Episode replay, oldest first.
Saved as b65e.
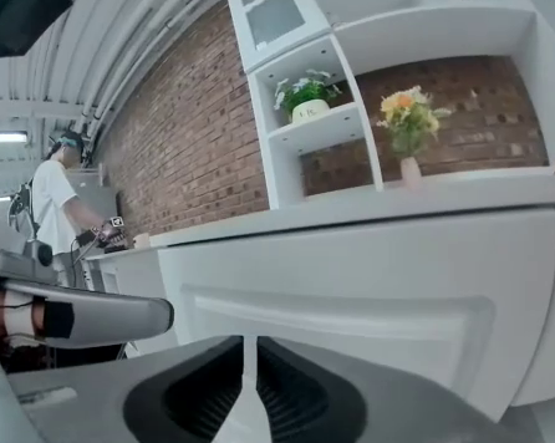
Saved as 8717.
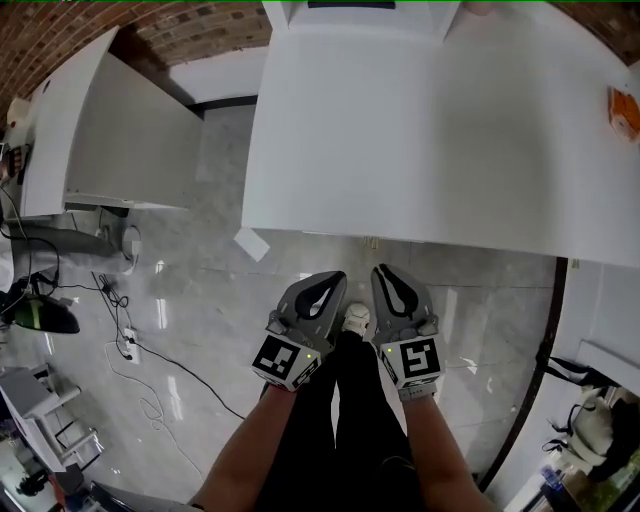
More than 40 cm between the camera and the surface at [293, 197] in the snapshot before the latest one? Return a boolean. True
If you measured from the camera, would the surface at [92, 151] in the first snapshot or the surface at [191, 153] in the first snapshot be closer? The surface at [191, 153] in the first snapshot
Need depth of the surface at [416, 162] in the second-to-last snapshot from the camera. 47.3 cm
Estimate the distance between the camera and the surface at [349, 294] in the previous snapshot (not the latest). 11.2 cm
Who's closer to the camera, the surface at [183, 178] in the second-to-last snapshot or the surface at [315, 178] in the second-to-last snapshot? The surface at [315, 178] in the second-to-last snapshot
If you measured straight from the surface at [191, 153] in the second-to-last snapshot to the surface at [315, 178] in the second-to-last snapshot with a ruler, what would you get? 84.2 cm
